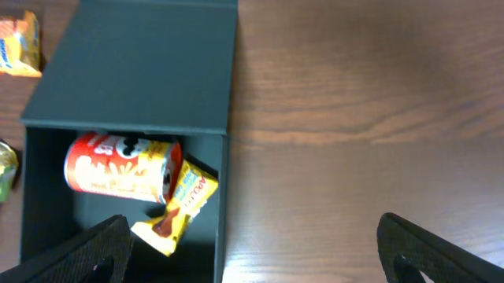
### which direction should the robot hand go, and how much, to face the lid straight on
I need it in cm. No need to be exact.
left 12cm and up 2cm

### Which way is the can seen at (120, 166) from the fingertips, left or right, and how far in cm? No need to be exact.
left 13cm

### How much does the wrist need to advance for the fingertips to be even with the can seen at (120, 166) in cm? No need to be exact.
roughly 15cm

### How far must the fingertips go to be at the yellow snack packet seen at (160, 231) in cm? No need to be exact.
roughly 24cm

### How much reach is still needed along the approach axis to get level with the lid in cm? No need to be exact.
roughly 20cm

